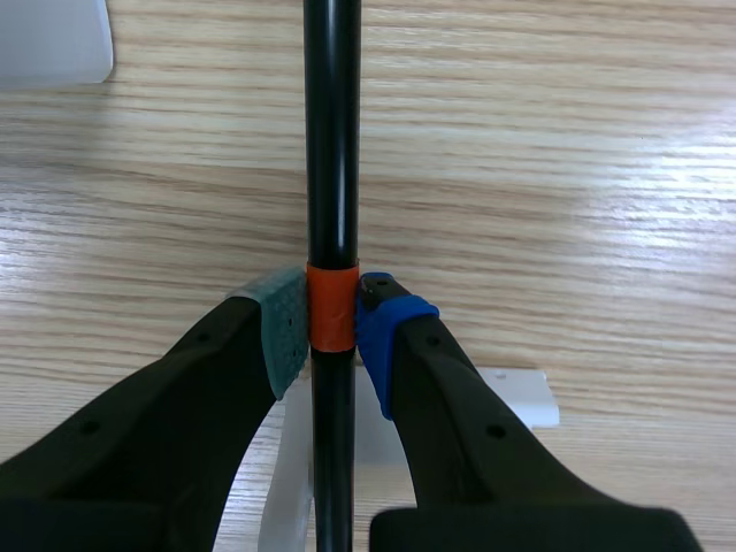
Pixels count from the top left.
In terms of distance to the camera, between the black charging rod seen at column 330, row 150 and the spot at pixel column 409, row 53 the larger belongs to the spot at pixel column 409, row 53.
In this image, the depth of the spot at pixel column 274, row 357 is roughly 10.0 cm.
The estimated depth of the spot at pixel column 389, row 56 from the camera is 11.6 cm.
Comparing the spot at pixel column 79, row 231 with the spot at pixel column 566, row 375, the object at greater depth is the spot at pixel column 566, row 375.
